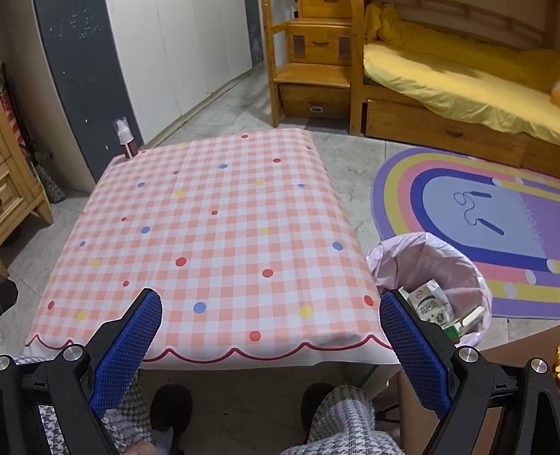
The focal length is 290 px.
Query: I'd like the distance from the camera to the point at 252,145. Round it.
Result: Depth: 56 centimeters.
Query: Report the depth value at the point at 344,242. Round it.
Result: That's 38 centimeters.
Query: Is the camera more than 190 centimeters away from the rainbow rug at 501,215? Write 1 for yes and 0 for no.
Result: 0
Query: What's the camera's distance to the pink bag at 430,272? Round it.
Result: Roughly 57 centimeters.
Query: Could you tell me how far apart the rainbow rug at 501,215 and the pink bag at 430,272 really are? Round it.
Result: ~70 centimeters
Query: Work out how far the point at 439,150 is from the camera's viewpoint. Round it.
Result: Around 128 centimeters.
